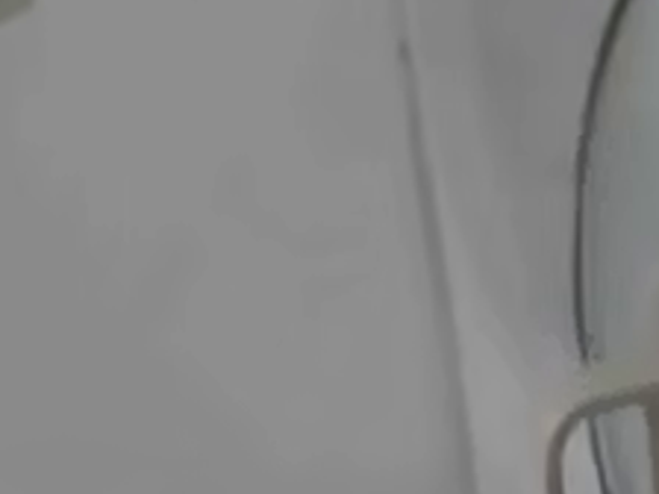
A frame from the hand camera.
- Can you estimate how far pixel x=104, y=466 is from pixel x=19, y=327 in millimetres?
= 106
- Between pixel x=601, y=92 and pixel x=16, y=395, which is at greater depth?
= pixel x=16, y=395
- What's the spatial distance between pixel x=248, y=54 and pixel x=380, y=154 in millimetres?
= 103
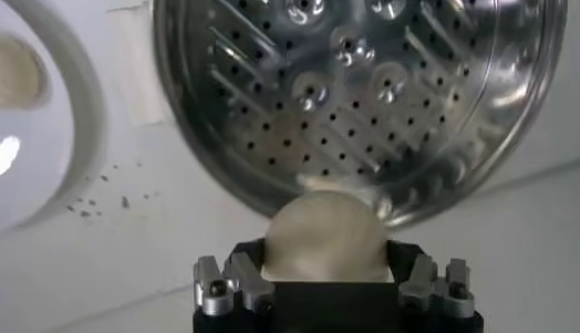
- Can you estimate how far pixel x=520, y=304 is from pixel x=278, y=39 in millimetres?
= 634
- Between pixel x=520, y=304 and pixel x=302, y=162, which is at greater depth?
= pixel x=520, y=304
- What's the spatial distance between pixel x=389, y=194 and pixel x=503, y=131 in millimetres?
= 107
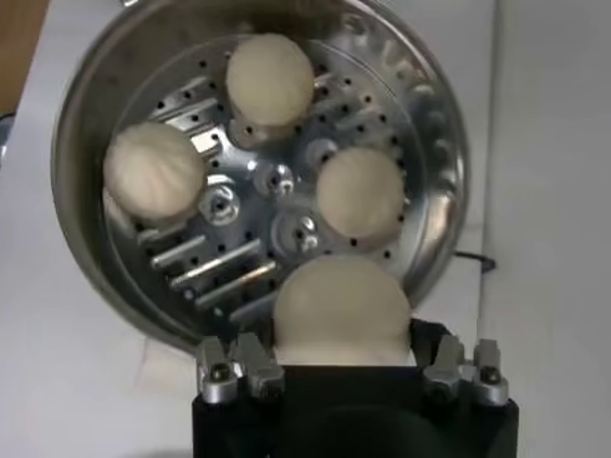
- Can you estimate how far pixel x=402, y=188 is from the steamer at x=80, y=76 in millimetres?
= 251
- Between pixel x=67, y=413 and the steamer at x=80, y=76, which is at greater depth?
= pixel x=67, y=413
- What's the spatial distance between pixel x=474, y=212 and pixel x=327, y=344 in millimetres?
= 387
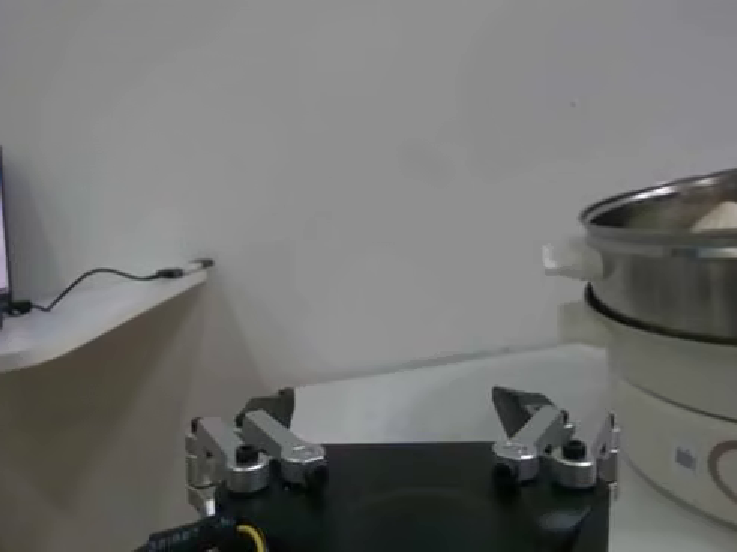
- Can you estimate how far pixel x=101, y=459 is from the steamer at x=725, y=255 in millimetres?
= 972
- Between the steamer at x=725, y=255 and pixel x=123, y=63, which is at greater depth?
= pixel x=123, y=63
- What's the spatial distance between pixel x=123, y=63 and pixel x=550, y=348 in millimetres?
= 746
